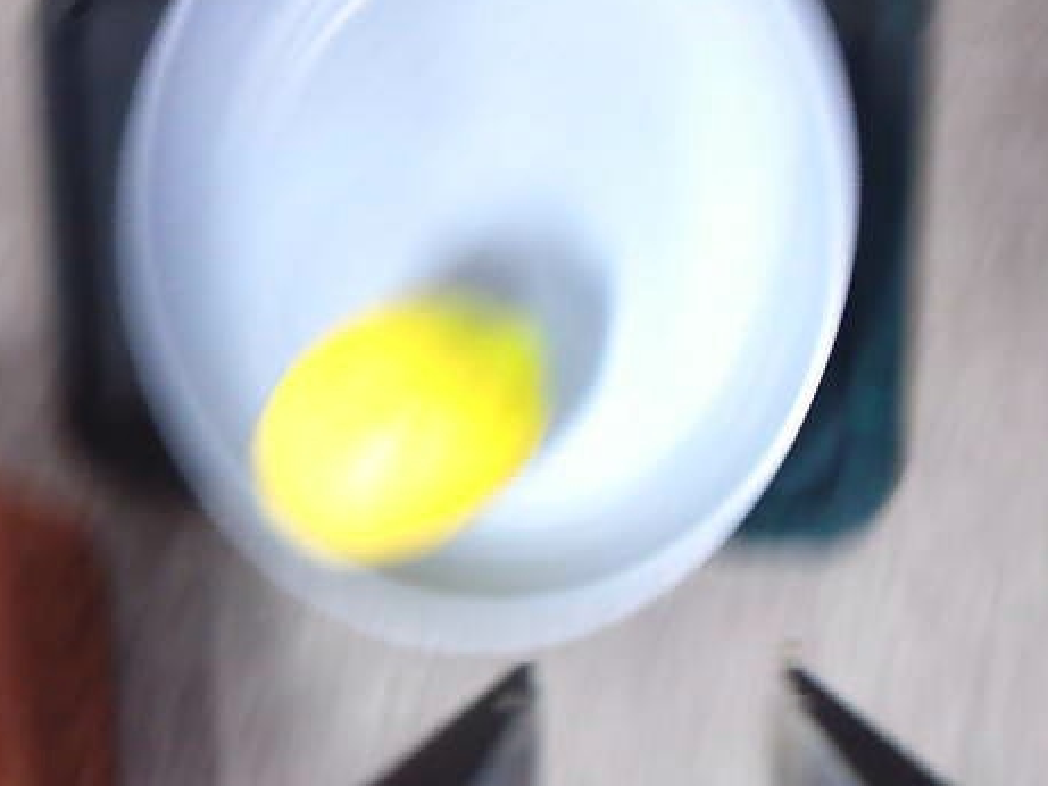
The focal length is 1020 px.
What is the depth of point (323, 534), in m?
0.241
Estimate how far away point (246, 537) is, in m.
0.321
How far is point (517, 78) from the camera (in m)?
0.254
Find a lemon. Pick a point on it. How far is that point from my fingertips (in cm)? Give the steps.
Where the fingertips would meet: at (665, 738), depth ≈ 12.3 cm
Lemon: at (408, 414), depth ≈ 22.3 cm
Ahead = object depth − fingertip depth = 22.3 − 12.3 = 10.0 cm
Right of the fingertips ≈ -5.5 cm
Down from the fingertips ≈ -4.7 cm
Total distance = √(ahead² + right² + down²) = √(10.0² + (-5.5)² + (-4.7)²) = 12.3 cm
